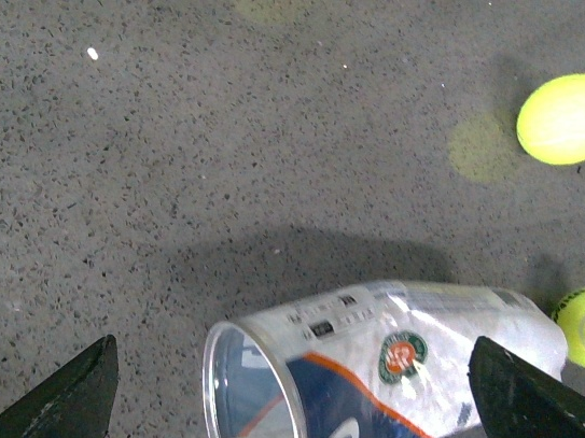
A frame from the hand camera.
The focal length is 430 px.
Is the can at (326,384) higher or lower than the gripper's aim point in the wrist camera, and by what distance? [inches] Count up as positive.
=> -2.1
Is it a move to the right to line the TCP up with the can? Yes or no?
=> Yes.
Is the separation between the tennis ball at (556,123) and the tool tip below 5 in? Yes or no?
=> No.
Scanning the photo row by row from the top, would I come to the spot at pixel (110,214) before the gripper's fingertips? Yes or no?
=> Yes.
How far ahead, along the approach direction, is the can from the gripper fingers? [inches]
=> 1.7
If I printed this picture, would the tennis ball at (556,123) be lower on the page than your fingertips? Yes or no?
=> No.
